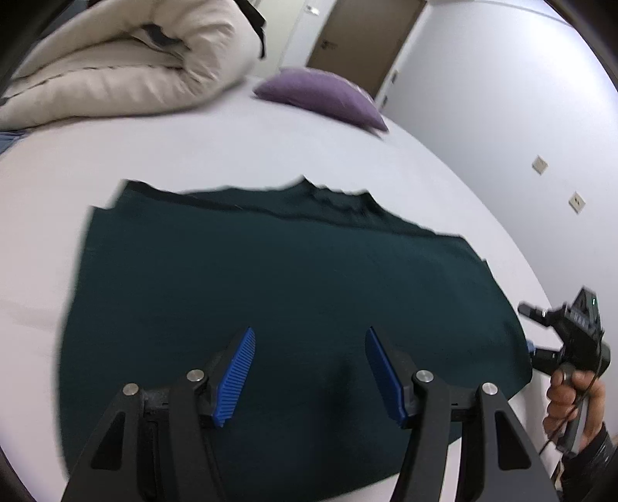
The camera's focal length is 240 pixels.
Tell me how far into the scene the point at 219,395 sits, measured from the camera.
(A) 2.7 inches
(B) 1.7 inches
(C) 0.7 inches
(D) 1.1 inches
(A)
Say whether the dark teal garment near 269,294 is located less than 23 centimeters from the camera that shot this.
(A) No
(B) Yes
(B)
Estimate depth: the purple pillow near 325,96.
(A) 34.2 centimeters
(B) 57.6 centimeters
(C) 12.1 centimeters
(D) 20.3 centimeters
(B)
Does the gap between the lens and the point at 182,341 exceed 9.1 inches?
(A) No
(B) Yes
(A)
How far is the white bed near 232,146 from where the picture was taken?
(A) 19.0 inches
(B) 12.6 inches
(B)
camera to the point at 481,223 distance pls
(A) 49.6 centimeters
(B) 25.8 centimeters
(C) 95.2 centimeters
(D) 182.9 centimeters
(A)
